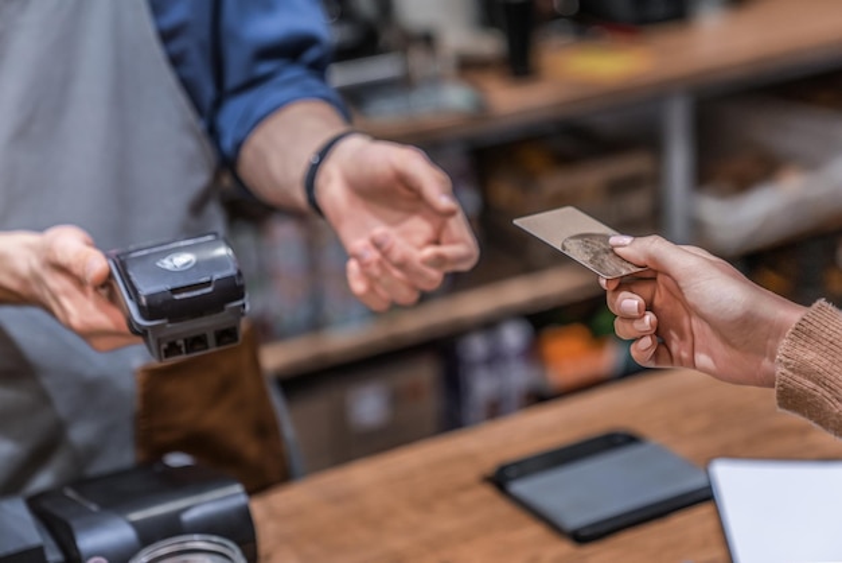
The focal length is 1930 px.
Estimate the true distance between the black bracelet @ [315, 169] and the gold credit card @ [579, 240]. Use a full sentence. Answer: Between the black bracelet @ [315, 169] and the gold credit card @ [579, 240], the distance is 0.33 meters.
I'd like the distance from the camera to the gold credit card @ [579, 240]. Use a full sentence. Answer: The distance between the camera and the gold credit card @ [579, 240] comes out to 1.19 meters.
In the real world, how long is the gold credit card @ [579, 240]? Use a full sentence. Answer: Along its longest axis, the gold credit card @ [579, 240] measures 0.08 meters.
